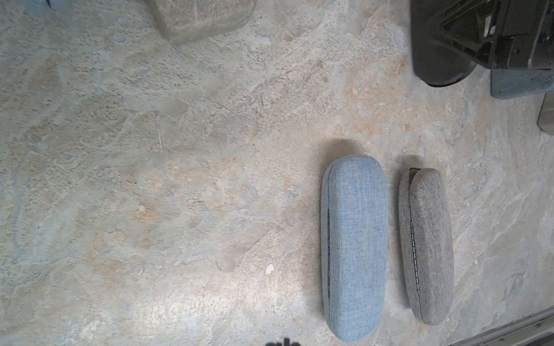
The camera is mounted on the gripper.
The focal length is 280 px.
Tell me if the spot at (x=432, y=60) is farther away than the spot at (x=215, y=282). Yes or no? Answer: yes
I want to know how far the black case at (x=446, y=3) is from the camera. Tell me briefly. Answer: Maybe 27 cm.
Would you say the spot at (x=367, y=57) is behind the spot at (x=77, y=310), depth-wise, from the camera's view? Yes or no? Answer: yes
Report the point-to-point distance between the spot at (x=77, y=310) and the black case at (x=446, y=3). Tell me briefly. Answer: The distance is about 39 cm.
